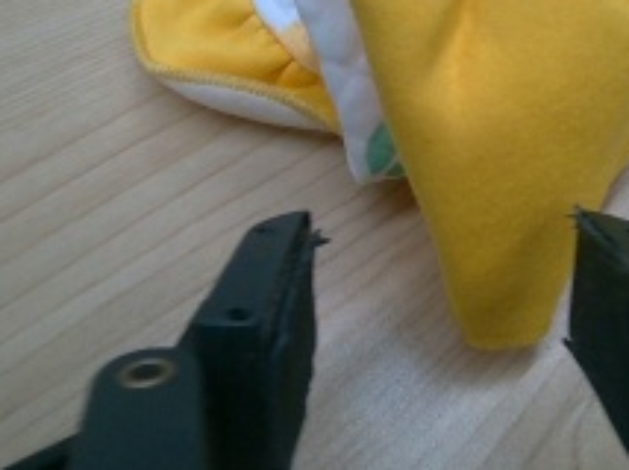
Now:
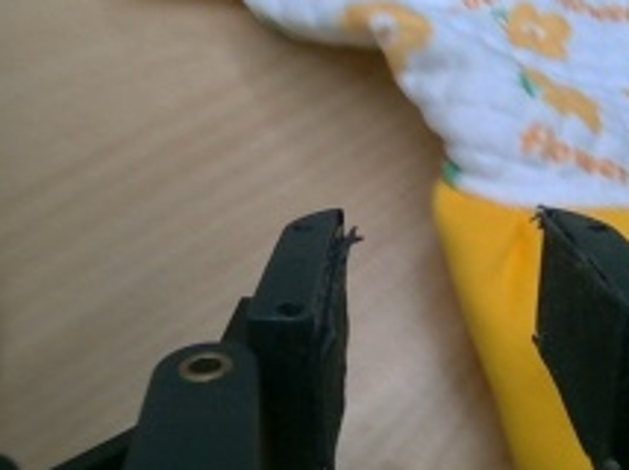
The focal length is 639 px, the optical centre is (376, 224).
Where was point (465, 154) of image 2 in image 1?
moved
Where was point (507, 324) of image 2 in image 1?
hidden
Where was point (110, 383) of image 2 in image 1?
hidden
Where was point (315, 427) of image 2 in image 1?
on the gripper
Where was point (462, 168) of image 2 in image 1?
moved
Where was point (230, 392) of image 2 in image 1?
on the gripper
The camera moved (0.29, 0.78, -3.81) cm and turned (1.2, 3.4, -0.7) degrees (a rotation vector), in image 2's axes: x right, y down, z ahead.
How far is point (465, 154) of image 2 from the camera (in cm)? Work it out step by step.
In image 1: it moved, so can't triangulate
Estimated depth ~ 15.9 cm
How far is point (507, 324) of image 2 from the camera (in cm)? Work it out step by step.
In image 1: hidden, so can't triangulate
Estimated depth ~ 13.3 cm
